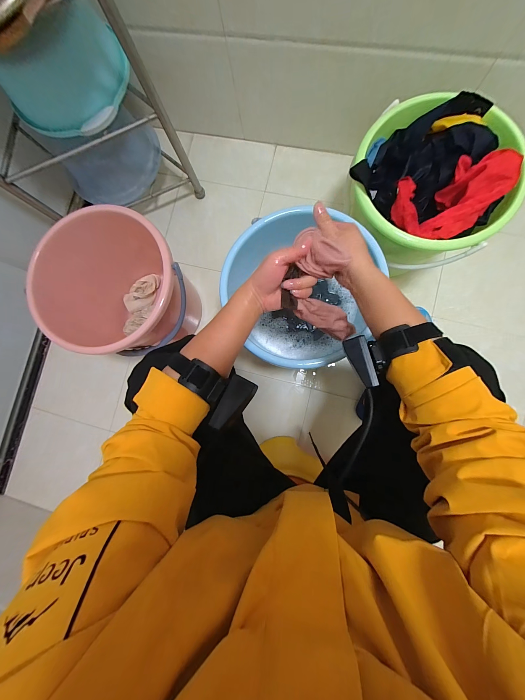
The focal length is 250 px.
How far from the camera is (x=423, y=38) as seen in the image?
51.4 cm

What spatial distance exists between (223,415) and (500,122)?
75.4 cm

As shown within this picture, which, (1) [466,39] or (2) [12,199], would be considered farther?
(2) [12,199]

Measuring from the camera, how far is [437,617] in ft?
0.563

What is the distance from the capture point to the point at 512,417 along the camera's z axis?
0.245 m

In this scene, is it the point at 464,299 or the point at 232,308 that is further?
the point at 464,299

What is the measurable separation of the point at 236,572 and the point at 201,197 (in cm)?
97.9

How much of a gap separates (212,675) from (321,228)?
0.410 metres

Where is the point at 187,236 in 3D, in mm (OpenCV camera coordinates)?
(-261, -398, 858)

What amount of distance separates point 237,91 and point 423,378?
0.903 m

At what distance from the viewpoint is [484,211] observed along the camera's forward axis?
0.487 metres

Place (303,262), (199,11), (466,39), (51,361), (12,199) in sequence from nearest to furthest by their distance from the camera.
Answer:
(303,262)
(466,39)
(199,11)
(12,199)
(51,361)

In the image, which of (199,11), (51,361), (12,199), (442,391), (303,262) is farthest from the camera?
(51,361)

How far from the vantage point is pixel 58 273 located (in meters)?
0.587

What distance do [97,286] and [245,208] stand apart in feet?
1.732

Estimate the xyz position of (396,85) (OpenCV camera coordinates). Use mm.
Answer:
(324, -641, 595)

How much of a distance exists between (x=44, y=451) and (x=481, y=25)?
1.617 meters

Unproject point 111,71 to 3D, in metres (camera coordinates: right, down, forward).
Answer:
(-0.333, -0.616, 0.540)

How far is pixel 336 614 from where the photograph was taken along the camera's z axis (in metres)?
0.165

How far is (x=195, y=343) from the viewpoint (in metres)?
0.311

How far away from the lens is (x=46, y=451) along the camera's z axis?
90.7 centimetres

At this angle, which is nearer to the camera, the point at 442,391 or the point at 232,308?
the point at 442,391

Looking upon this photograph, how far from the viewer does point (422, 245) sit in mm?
483
